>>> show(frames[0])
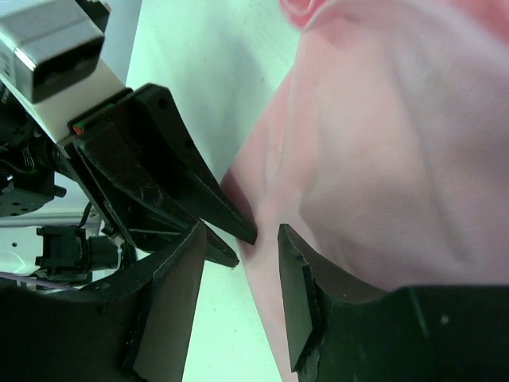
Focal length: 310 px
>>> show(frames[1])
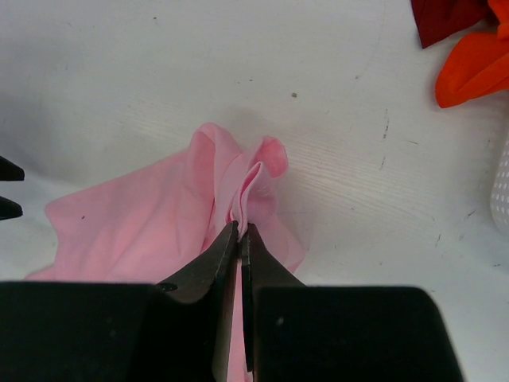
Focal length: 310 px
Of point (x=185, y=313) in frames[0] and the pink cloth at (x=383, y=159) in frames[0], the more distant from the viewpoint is the pink cloth at (x=383, y=159) in frames[0].
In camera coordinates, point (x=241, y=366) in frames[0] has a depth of 245 millimeters.
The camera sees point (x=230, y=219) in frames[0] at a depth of 227 millimeters.
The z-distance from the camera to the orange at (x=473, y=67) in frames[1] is 293 millimeters.
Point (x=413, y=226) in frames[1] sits 345 millimeters from the camera.
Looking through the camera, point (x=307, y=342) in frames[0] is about 77 millimeters away.
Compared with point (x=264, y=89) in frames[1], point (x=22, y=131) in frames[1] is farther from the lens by 60 millimeters.
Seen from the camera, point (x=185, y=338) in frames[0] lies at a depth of 110 millimeters.
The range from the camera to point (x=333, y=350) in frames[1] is 31 millimeters.
